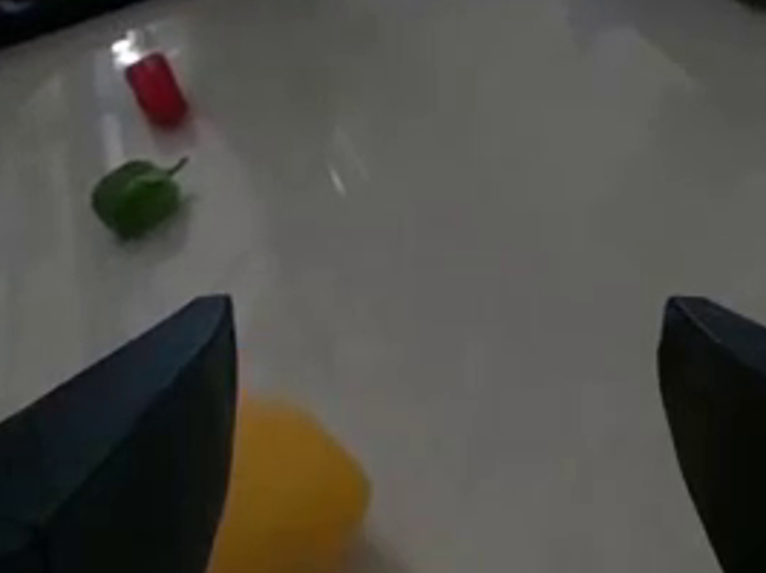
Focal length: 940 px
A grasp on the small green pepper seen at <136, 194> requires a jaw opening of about 3.5cm.
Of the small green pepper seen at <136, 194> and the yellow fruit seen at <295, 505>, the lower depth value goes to the yellow fruit.
